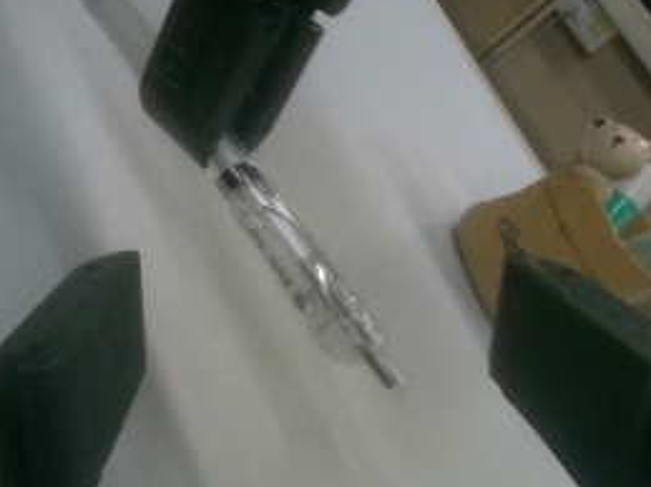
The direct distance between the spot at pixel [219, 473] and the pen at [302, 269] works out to 6.8 centimeters.
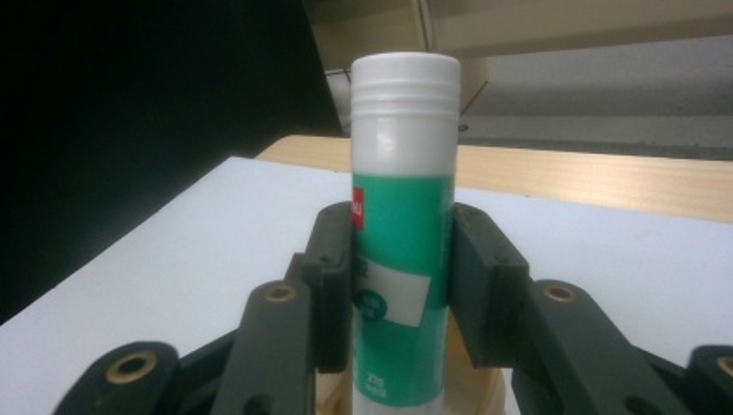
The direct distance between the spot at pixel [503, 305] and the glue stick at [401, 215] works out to 2.8 centimeters.
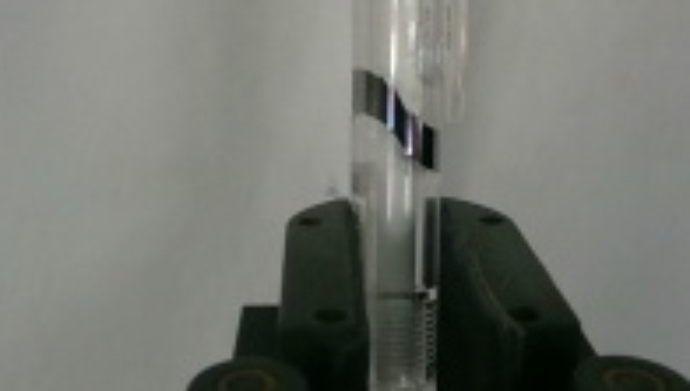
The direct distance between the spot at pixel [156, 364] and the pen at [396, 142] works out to 7.9 centimeters.
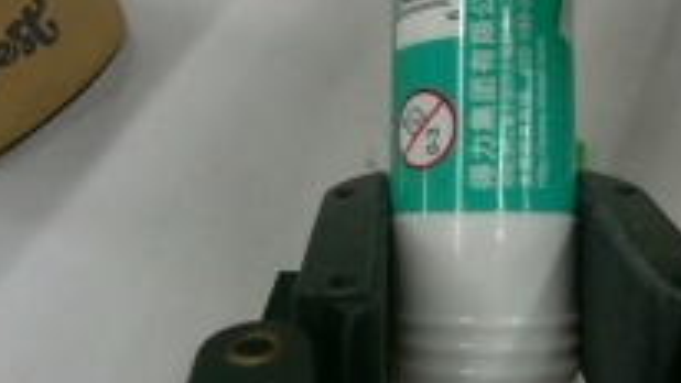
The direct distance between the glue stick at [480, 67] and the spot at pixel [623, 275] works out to 2.6 centimeters.
